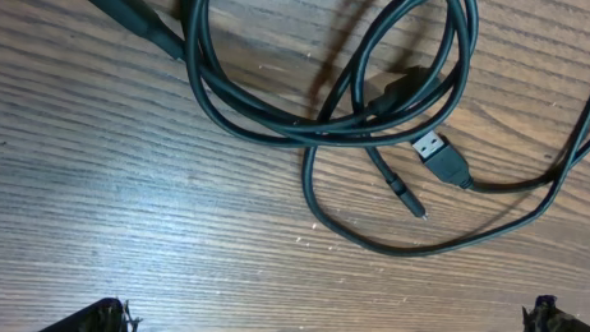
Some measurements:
### Looking at this photo, is the spot at pixel (312, 115) or the spot at pixel (207, 290) farther from where the picture was taken? Reply in plain English.
Probably the spot at pixel (207, 290).

### So how far away from us is the spot at pixel (316, 321) in this picture? Report lengths in centimeters. Roughly is fine. Reply in plain English.
25 cm from the camera.

### The spot at pixel (216, 319) and the spot at pixel (488, 27): which of them is farther from the lens? Reply in plain English.
The spot at pixel (216, 319), I'd say.

